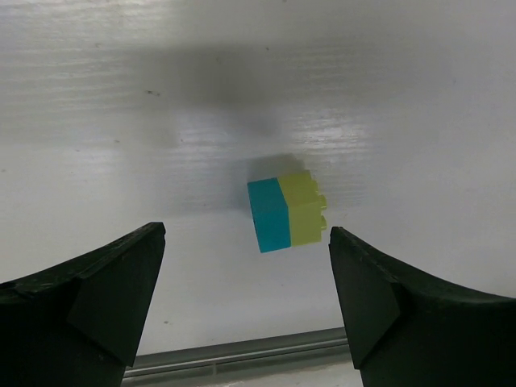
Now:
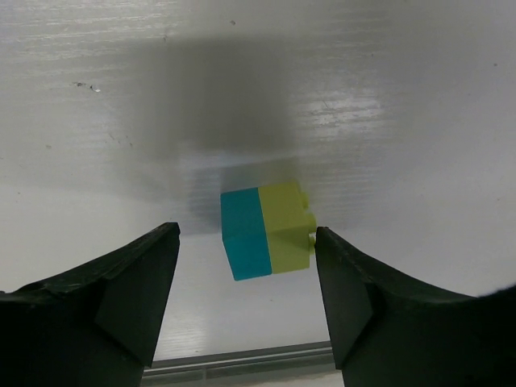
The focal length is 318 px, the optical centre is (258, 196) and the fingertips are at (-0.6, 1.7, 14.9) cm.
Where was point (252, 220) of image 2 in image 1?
[276, 201]
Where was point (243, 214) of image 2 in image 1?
[268, 197]
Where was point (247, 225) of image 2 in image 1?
[272, 204]
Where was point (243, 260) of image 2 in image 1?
[268, 235]
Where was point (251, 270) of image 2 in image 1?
[275, 243]
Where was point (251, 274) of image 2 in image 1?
[275, 247]
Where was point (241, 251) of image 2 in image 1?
[268, 225]
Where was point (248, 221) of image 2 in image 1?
[273, 201]
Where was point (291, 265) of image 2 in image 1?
[306, 240]
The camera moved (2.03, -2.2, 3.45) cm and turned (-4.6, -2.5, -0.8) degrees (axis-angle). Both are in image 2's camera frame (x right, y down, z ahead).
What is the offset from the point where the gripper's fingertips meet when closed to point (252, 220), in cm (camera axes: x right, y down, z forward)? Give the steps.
Match in image 1: (276, 201)
Lens distortion: small
Corrected for the turn = (276, 201) rotated by (4.6, 2.5, 0.8) degrees = (290, 176)
Parallax in y = 176 − 220 = -44 px
Pixels from centre = 176 − 196 = -20 px
Depth = (focal length × move down − pixels from centre × move ahead) ÷ parallax = (318 × (-2.2) − (-20) × 3.45) ÷ (-44) = (-699.6 − (-69)) ÷ (-44) = -630.6 ÷ (-44) = 14.3 cm
Right of the camera = (x − centre x) × depth ÷ focal length = (252 − 258) × 14.3 ÷ 318 = -0.3 cm
Down from the camera = (y − centre y) × depth ÷ focal length = (220 − 196) × 14.3 ÷ 318 = 1.1 cm
From the fingertips = (right, down, depth) − fingertips = (-0.3, 1.1, 14.3) − (-0.6, 1.7, 14.9) = (0.3, -0.6, -0.6) cm
Would closing now pinch that exact spot? yes
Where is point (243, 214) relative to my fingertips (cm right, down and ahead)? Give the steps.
Match in image 1: (268, 197)
Lens distortion: small
Corrected for the turn = (268, 197) rotated by (4.6, 2.5, 0.8) degrees = (282, 172)
Parallax in y = 172 − 214 = -42 px
Pixels from centre = 172 − 196 = -24 px
Depth = (focal length × move down − pixels from centre × move ahead) ÷ parallax = (318 × (-2.2) − (-24) × 3.45) ÷ (-42) = (-699.6 − (-82.8)) ÷ (-42) = -616.8 ÷ (-42) = 14.7 cm
Right of the camera = (x − centre x) × depth ÷ focal length = (243 − 258) × 14.7 ÷ 318 = -0.7 cm
Down from the camera = (y − centre y) × depth ÷ focal length = (214 − 196) × 14.7 ÷ 318 = 0.8 cm
From the fingertips = (right, down, depth) − fingertips = (-0.7, 0.8, 14.7) − (-0.6, 1.7, 14.9) = (-0.1, -0.9, -0.2) cm
Would closing now pinch that exact spot? yes
